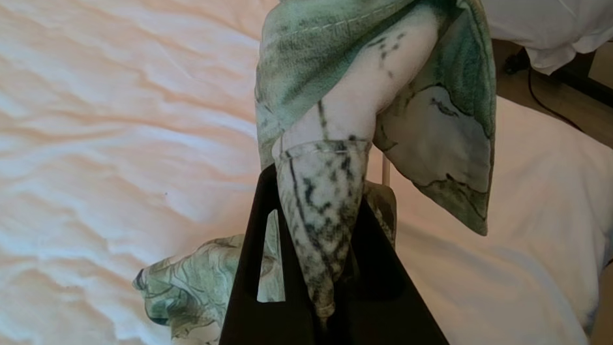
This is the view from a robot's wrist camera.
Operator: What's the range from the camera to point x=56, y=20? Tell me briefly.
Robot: Measured from the camera, point x=56, y=20 is 21.4 inches away.
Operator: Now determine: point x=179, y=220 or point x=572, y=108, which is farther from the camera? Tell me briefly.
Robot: Seen from the camera, of point x=179, y=220 and point x=572, y=108 the further one is point x=572, y=108.
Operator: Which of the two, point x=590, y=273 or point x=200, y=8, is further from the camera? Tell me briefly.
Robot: Between point x=200, y=8 and point x=590, y=273, the one that lies farther from the camera is point x=200, y=8.
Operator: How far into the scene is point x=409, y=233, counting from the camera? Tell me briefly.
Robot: Along the camera's viewing axis, point x=409, y=233 is 18.1 inches out.
